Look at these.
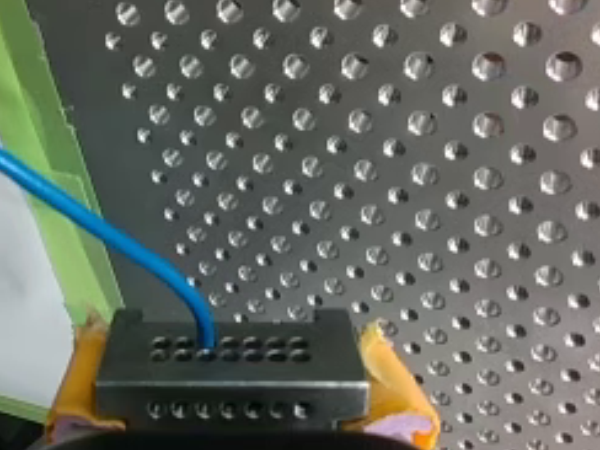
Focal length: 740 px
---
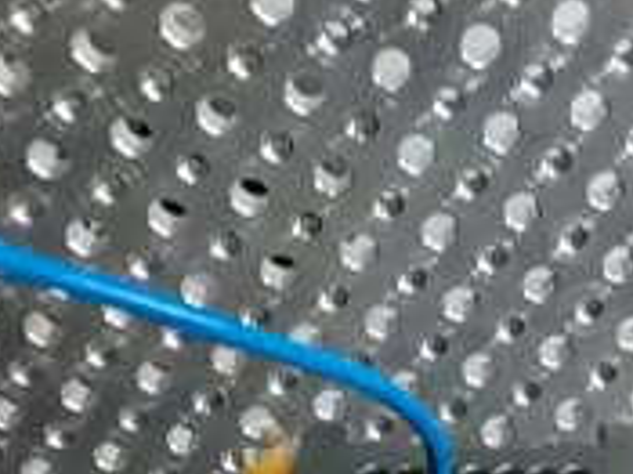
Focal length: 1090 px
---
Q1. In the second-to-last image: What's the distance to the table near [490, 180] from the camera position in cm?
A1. Roughly 25.4 centimeters.

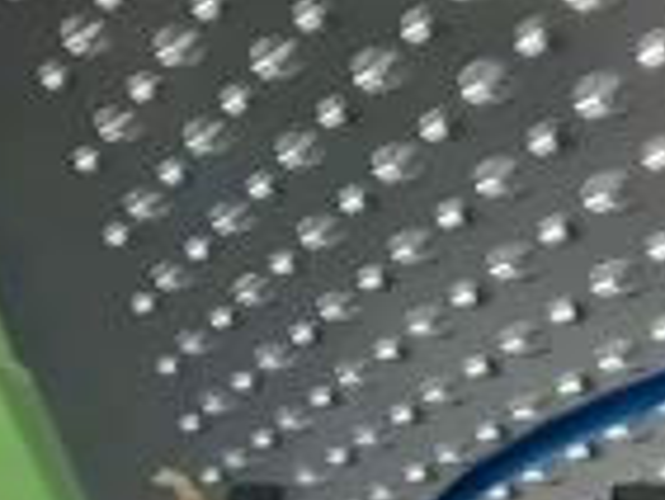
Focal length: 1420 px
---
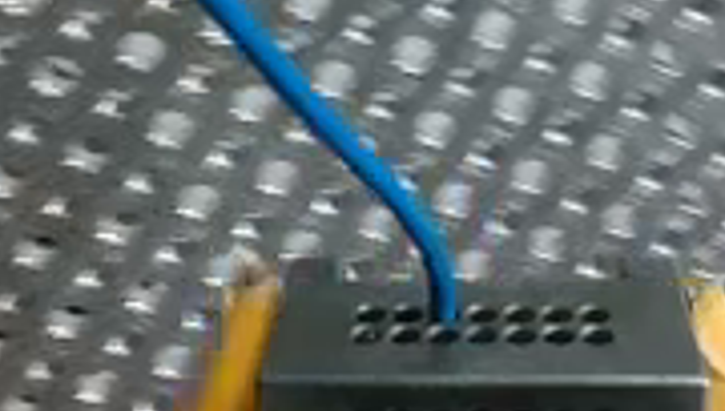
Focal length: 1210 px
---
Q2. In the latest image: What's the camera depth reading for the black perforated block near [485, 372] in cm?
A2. Roughly 11.1 centimeters.

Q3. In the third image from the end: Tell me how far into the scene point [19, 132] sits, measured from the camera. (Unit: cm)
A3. It's roughly 25.6 centimeters from the lens.

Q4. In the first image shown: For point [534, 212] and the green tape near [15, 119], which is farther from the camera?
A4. I'd go with the green tape near [15, 119].

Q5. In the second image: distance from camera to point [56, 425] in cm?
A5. I'd estimate 29.0 centimeters.

